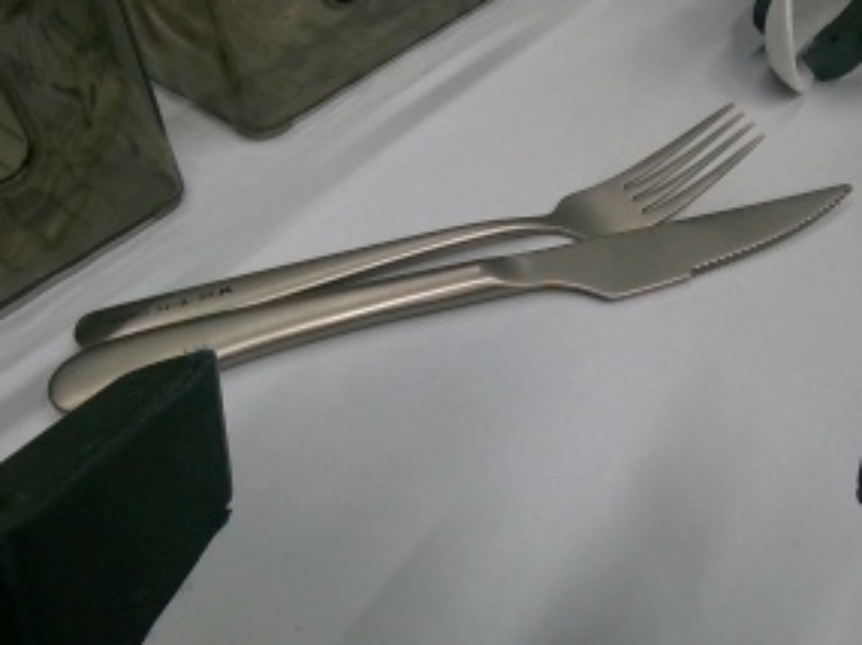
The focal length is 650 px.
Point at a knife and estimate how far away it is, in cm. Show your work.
Pixel: (610, 266)
Edges: (53, 380), (803, 227)
Apparent size = √((803 − 53)² + (380 − 227)²) = 765 px
Real size ≈ 20.7 cm
Distance from the camera = focal length × real size / apparent size = 650 × 20.7 / 765 = 17.6 cm
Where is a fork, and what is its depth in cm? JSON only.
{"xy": [643, 194], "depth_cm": 20.7}
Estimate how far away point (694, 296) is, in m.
0.181
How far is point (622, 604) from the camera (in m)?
0.129
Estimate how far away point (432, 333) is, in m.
0.168
